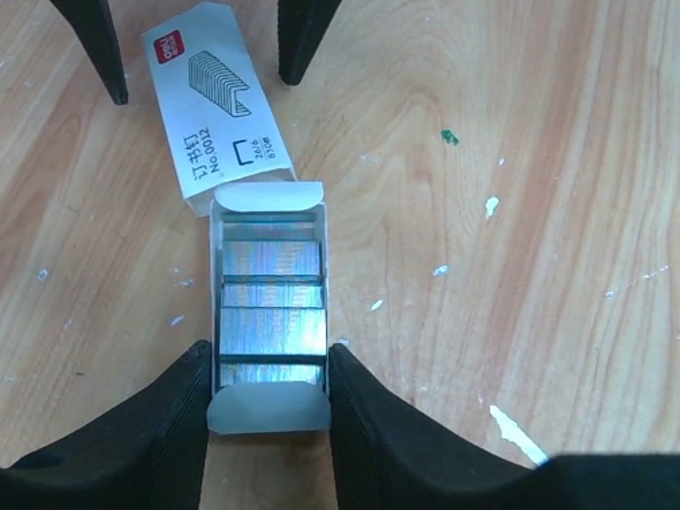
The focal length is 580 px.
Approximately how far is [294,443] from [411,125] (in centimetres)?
10.2

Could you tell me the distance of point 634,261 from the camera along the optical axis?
176 mm

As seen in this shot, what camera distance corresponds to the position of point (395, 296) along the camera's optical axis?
163 millimetres

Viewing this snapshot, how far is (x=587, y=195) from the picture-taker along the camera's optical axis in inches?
7.19

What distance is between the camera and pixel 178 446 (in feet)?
0.278

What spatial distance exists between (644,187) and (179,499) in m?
0.163

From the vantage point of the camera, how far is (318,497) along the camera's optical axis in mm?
141

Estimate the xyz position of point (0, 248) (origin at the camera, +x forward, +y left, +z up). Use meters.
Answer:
(0.154, 0.096, 0.002)

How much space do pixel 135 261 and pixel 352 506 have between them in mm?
97

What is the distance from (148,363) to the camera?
14.8 centimetres

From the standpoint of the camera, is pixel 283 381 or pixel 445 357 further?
pixel 445 357

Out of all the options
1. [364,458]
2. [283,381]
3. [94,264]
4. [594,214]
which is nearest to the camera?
[364,458]

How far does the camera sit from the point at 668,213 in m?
0.183

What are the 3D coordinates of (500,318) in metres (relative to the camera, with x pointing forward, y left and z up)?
(0.165, -0.043, -0.018)

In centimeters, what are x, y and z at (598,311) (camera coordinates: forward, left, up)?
(16.9, -7.1, -1.6)

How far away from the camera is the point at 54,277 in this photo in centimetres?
15.3

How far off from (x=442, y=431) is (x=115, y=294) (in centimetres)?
10.1

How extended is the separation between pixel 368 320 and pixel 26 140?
0.379ft

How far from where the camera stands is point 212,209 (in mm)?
149

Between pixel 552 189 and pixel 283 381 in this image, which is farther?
pixel 552 189

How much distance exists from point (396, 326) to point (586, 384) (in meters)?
0.052

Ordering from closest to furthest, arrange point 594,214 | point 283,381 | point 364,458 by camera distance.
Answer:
point 364,458, point 283,381, point 594,214

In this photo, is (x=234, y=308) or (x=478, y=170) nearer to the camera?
(x=234, y=308)
